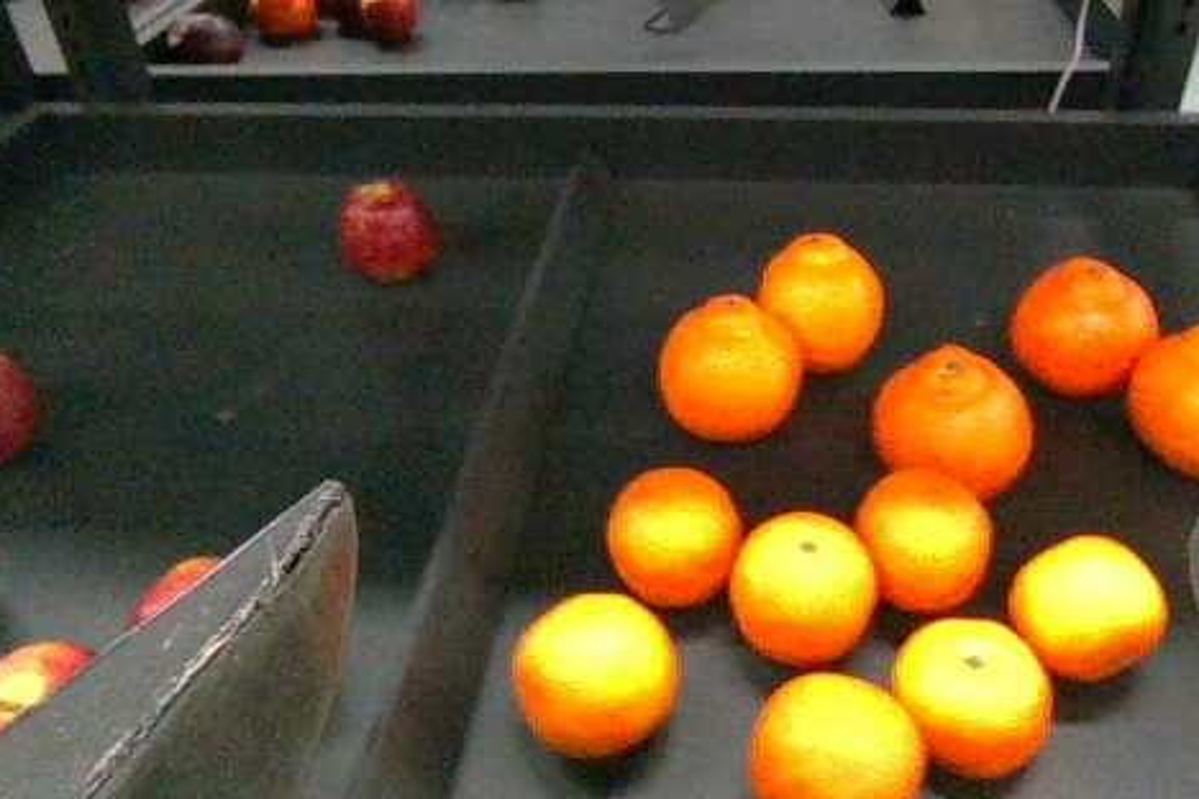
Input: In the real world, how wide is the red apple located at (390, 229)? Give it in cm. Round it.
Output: about 9 centimeters
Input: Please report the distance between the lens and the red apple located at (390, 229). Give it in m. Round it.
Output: about 0.84 meters
